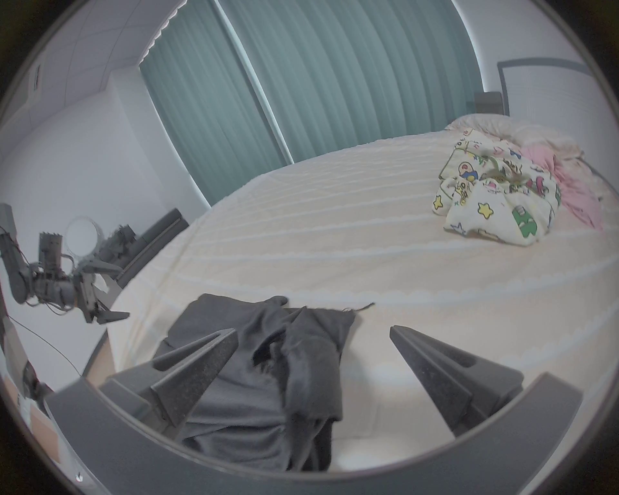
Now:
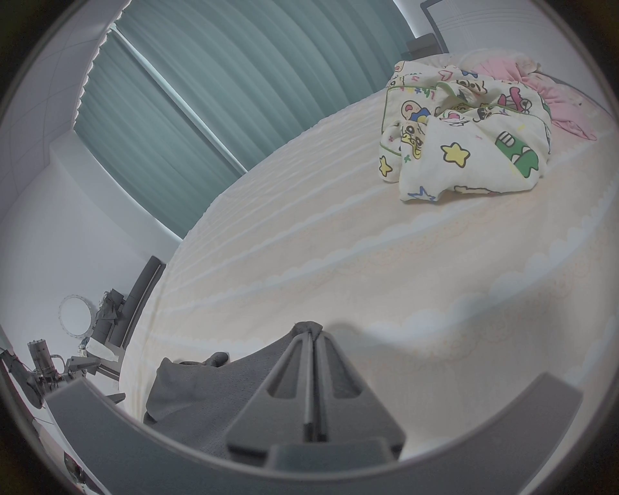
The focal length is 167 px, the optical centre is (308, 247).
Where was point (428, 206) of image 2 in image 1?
[459, 236]
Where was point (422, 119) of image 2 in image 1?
[471, 179]
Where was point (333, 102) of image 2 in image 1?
[392, 124]
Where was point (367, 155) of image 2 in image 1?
[423, 189]
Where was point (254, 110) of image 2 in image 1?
[319, 108]
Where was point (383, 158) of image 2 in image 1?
[439, 196]
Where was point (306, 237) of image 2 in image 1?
[369, 231]
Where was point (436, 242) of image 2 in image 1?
[460, 257]
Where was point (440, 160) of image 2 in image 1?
[475, 210]
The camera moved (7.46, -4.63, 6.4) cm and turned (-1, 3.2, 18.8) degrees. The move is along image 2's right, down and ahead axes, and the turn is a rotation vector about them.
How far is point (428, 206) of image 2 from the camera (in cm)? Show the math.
Match in image 1: (459, 236)
Lens distortion: too large to triangulate
Estimated depth: about 12.8 cm
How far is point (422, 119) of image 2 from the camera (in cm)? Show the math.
Match in image 1: (471, 179)
Lens distortion: too large to triangulate
Estimated depth: about 15.4 cm
